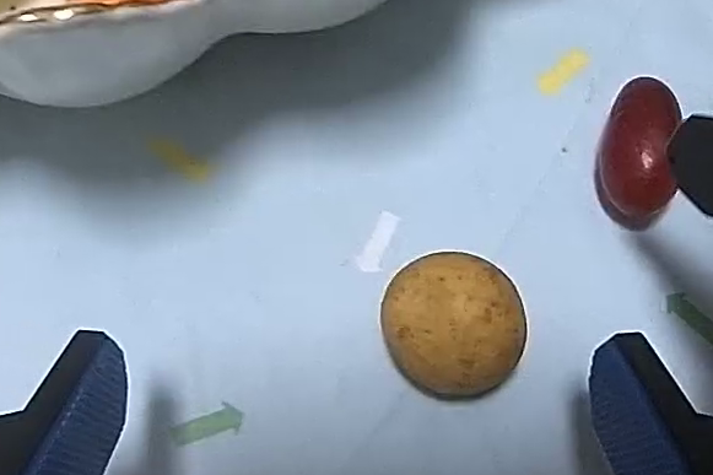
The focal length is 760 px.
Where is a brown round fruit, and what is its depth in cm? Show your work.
Position in the image: (449, 316)
Opposite edges: (381, 324), (527, 324)
Size in the image = 527 − 381 = 146 px
Actual size ≈ 2.7 cm
Distance from the camera = focal length × actual size / size in the image = 760 × 2.7 / 146 = 14.1 cm
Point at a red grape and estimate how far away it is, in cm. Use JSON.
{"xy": [633, 171], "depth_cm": 15.1}
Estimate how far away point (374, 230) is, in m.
0.162
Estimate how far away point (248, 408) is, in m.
0.142
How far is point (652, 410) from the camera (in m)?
0.092
